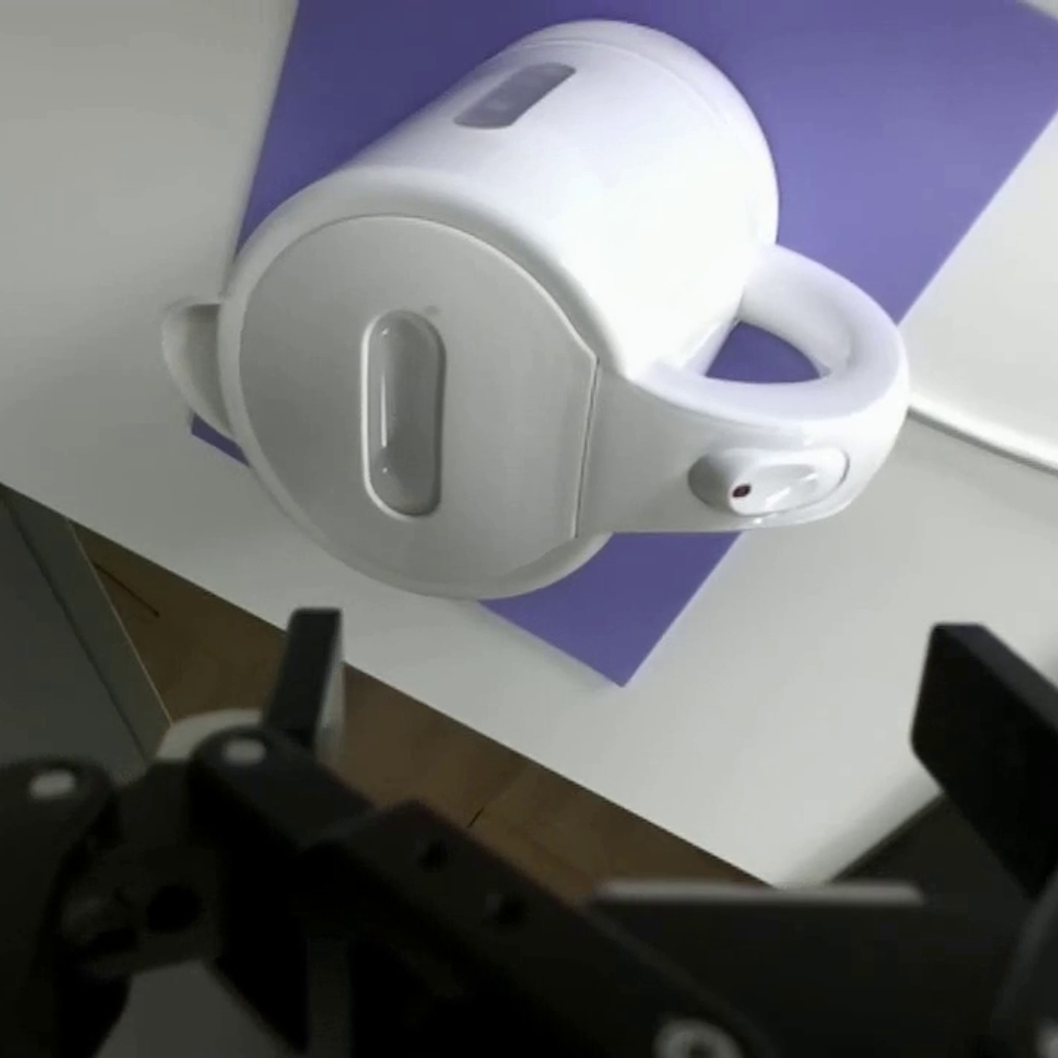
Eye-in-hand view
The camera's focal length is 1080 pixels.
[request] For this image, determine the depth of the purple sheet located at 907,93.
A) 722 millimetres
B) 358 millimetres
[reply] B
[request] What's the actual width across the electric kettle?
A) 58 millimetres
B) 122 millimetres
[reply] B
[request] Judging from the image, how far is the electric kettle located at 444,357 from the purple sheet located at 907,93?
A) 96 millimetres
B) 443 millimetres
C) 45 millimetres
D) 206 millimetres
[reply] D
[request] the depth at the electric kettle?
A) 139 millimetres
B) 268 millimetres
[reply] B
